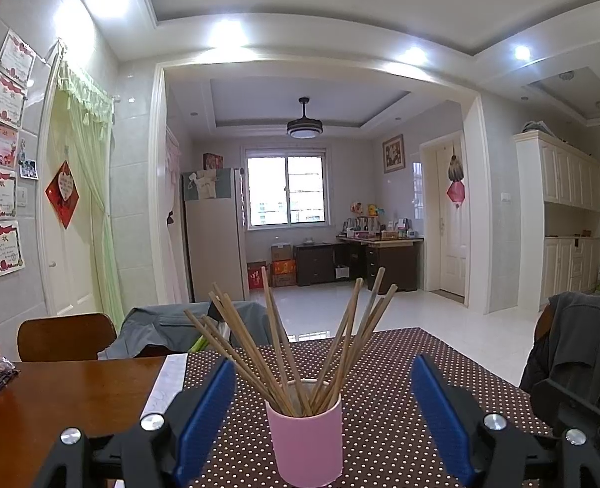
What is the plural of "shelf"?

Shelves

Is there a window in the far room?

Yes, there is a window on the far room's back wall.

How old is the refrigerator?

I can't tell the refrigerator's age from the photo.

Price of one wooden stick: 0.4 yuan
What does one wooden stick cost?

0.4 yuan

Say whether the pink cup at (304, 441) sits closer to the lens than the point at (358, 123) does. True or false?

True

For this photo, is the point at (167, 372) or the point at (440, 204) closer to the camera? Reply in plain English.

It's the point at (167, 372).

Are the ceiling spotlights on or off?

The ceiling spotlights are on.

